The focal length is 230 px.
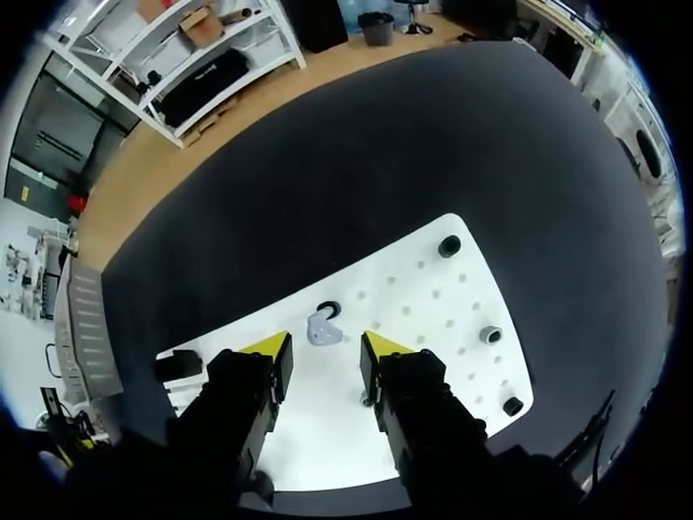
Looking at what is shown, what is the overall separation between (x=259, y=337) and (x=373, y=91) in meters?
0.233

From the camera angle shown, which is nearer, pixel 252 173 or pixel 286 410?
pixel 286 410

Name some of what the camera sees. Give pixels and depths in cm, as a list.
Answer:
- small pale earbud [322,328]: 10.7 cm

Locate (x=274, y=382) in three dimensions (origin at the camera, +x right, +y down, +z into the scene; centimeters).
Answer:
(-2.3, 5.0, 7.6)

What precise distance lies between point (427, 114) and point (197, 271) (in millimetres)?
244

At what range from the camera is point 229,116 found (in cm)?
137.2

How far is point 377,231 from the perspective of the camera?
148mm

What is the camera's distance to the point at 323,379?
0.423 feet

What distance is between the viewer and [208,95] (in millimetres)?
1241

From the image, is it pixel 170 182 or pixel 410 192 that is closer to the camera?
pixel 410 192

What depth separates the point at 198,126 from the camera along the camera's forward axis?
1.398 m

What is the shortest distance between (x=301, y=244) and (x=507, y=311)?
5.80 inches

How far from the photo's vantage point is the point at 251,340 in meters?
0.146

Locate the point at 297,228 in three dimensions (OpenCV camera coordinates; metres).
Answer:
(-0.026, -0.017, 0.163)

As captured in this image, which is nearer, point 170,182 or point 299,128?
point 299,128

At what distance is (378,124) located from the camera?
0.549ft

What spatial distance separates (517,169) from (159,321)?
36.1 centimetres

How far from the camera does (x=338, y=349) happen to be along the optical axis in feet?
0.432
